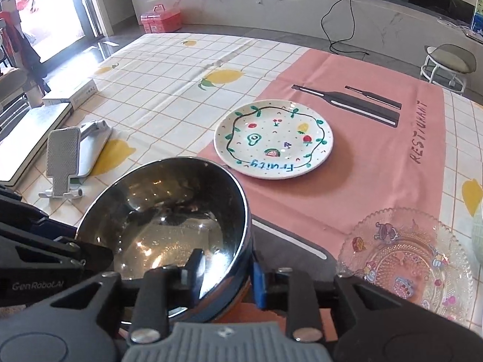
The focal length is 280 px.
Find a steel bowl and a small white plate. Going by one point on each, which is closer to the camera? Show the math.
Steel bowl: pixel (171, 207), depth: about 19.1 cm
Small white plate: pixel (267, 139), depth: about 33.4 cm
Compare the depths: 19.1 < 33.4
Closer: steel bowl
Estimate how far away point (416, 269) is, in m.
0.21
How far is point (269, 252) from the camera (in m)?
0.25
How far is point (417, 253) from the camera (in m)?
0.22
